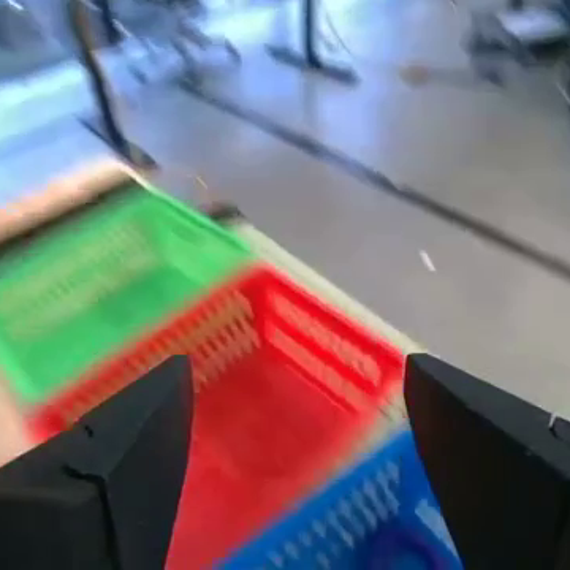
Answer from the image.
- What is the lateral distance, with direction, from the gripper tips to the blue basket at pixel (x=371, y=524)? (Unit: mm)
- 38 millimetres right
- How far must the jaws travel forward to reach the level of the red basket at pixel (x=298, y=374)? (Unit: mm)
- 174 millimetres
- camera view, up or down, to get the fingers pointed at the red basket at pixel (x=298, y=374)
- down
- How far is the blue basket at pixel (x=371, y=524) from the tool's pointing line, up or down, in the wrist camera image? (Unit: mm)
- 122 millimetres down
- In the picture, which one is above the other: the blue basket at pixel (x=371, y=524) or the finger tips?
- the finger tips
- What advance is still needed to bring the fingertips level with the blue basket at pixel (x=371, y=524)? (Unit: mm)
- 76 millimetres
